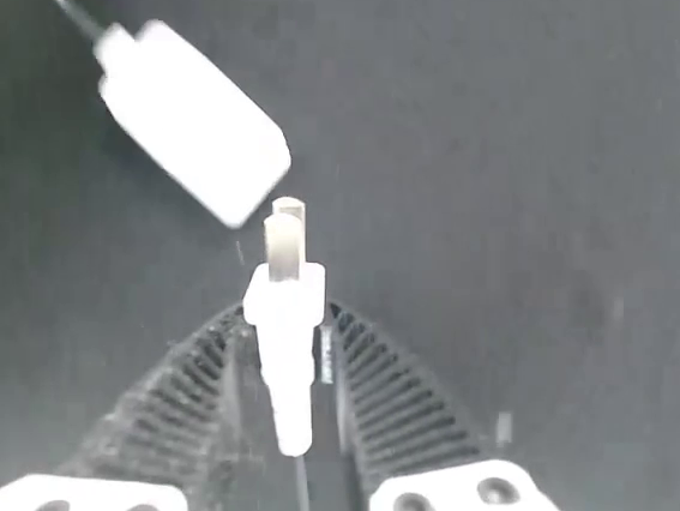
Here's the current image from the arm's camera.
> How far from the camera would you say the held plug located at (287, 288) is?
Looks like 11.3 cm.
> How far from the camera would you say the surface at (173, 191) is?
Looks like 17.3 cm.
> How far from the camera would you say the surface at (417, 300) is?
Looks like 20.3 cm.
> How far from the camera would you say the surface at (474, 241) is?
Looks like 20.8 cm.
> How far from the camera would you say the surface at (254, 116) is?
Looks like 16.2 cm.
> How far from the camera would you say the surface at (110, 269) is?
Looks like 17.0 cm.
